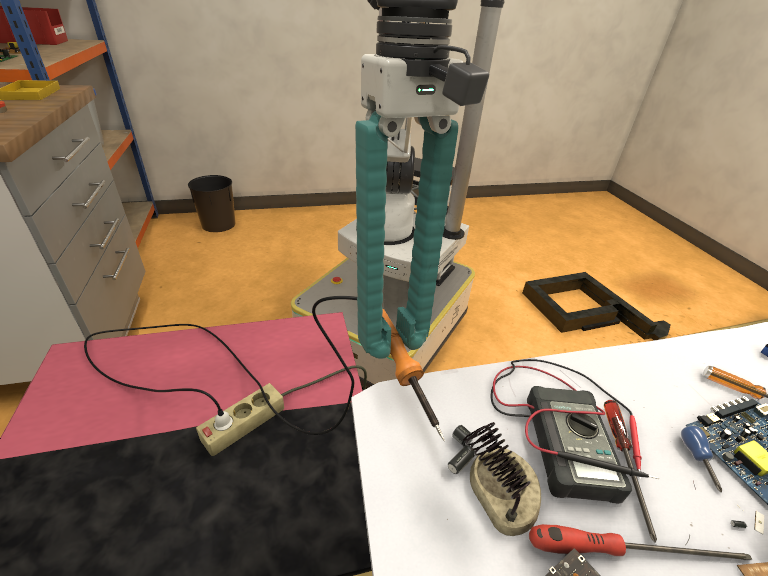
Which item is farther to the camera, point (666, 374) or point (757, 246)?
point (757, 246)

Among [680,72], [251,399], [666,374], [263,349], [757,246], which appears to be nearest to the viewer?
[666,374]

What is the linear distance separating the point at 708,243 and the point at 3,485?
3.34 meters

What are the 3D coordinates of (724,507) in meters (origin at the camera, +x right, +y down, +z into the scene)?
(0.424, 0.273, 0.512)

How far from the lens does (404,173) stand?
48.94 inches

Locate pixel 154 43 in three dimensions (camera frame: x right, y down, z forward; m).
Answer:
(-1.166, -1.242, 2.088)

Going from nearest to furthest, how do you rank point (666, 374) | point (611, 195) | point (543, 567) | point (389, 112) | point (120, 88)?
point (389, 112) < point (543, 567) < point (666, 374) < point (120, 88) < point (611, 195)

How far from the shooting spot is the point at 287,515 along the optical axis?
2.367 ft

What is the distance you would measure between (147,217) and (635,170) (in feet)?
10.96

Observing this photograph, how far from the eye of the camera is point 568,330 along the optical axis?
1905 mm

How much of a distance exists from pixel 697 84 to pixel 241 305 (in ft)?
9.89

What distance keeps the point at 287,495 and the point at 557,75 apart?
2933 mm

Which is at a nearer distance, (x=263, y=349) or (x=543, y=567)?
(x=543, y=567)

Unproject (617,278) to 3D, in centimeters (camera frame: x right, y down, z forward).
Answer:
(130.5, -5.3, 229.8)

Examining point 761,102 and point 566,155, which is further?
point 566,155

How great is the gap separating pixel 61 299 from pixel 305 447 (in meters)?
0.90

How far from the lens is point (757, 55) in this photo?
7.325ft

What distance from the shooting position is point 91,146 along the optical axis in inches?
55.99

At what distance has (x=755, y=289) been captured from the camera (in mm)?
2289

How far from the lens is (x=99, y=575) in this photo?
2.083 ft

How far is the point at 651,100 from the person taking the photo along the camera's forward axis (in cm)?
287.9

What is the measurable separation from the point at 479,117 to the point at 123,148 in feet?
6.08

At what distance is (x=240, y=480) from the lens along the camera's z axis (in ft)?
2.52
